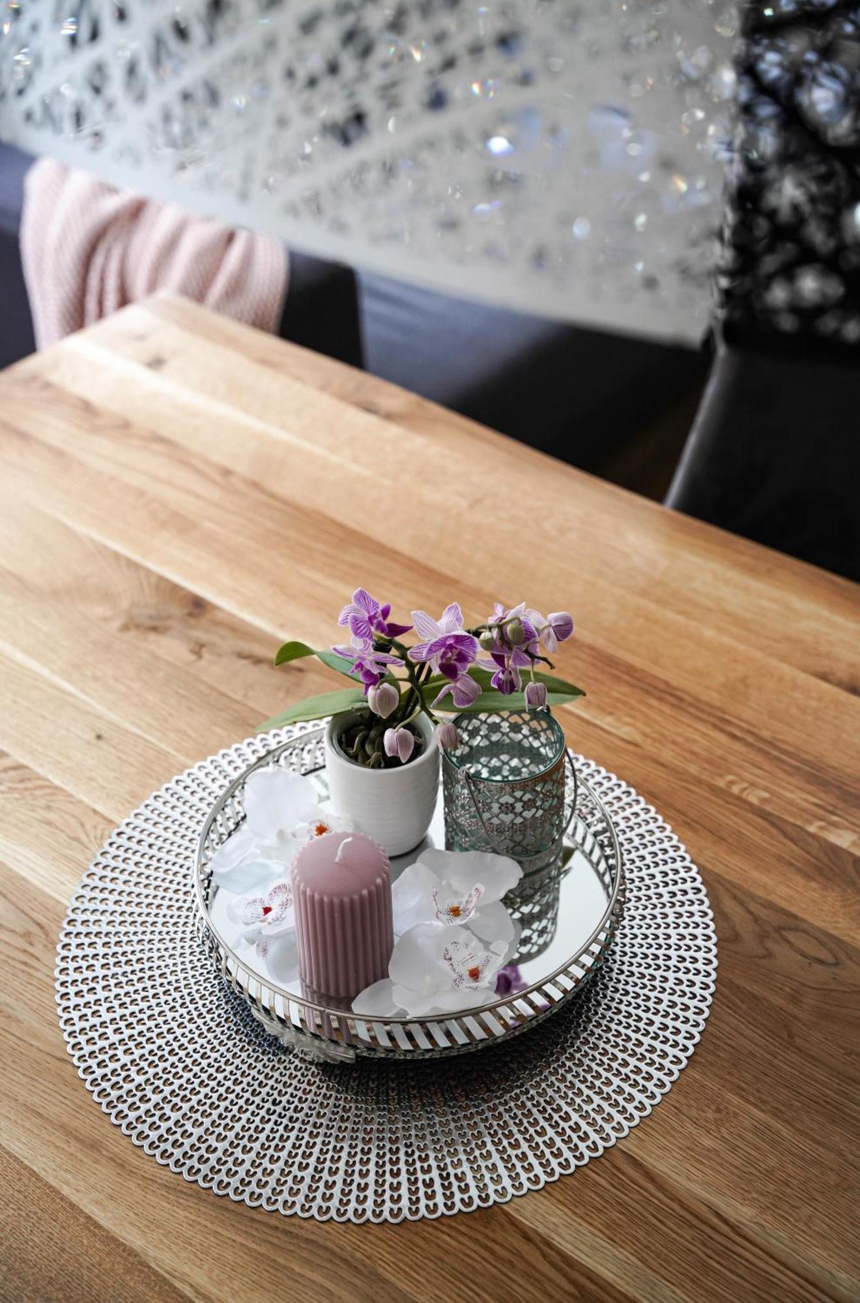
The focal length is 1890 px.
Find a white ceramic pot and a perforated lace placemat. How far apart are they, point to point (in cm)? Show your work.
White ceramic pot: pixel (386, 789), depth ~ 110.9 cm
Perforated lace placemat: pixel (369, 1106), depth ~ 106.2 cm
Gap in the image plane ~ 17.5 cm
Depth gap = 110.9 - 106.2 = 4.7 cm
Total distance = sqrt(gap in the image plane**2 + depth gap**2) = sqrt(17.5**2 + 4.7**2) = 18.1 cm
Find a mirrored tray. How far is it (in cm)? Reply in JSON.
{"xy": [538, 905], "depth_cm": 115.0}
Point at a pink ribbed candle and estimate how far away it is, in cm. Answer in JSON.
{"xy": [343, 912], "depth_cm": 104.2}
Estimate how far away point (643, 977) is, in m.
1.140
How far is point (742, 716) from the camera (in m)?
1.344
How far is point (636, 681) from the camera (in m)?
1.371
